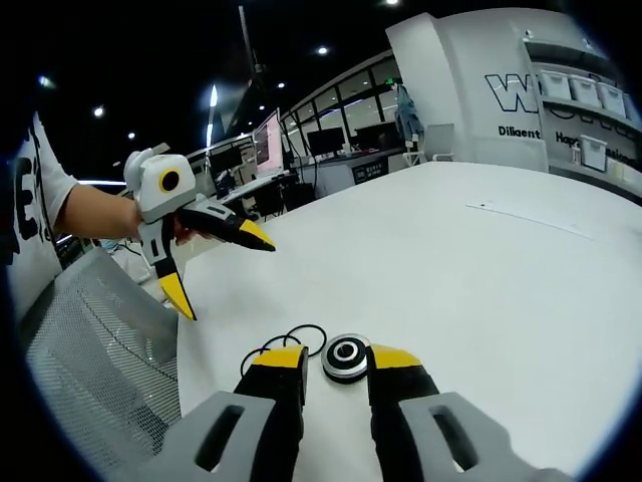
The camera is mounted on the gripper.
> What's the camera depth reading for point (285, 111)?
4009mm
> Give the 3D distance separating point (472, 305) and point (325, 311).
159mm
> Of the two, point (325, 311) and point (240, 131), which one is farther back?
Point (240, 131)
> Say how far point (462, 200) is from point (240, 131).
4766mm
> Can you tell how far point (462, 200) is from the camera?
421mm
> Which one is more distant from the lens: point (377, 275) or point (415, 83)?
Point (415, 83)
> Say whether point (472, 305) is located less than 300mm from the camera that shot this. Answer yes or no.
Yes
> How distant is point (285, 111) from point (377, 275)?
4950mm
